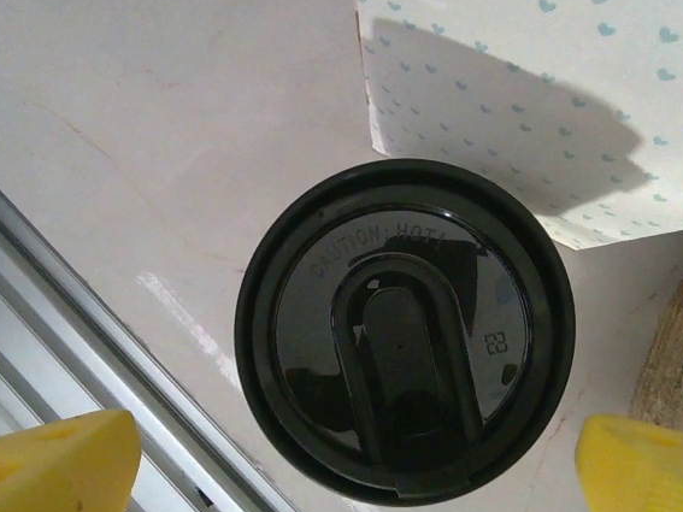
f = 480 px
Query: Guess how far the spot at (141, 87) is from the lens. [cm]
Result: 25.6 centimetres
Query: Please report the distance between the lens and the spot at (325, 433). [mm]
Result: 118 millimetres
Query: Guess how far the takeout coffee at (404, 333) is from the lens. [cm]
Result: 11.1 centimetres
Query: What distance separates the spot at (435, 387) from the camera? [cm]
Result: 11.0 centimetres
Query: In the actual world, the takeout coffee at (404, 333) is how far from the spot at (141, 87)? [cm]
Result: 21.8 centimetres
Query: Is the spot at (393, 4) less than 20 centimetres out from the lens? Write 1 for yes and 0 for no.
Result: 1
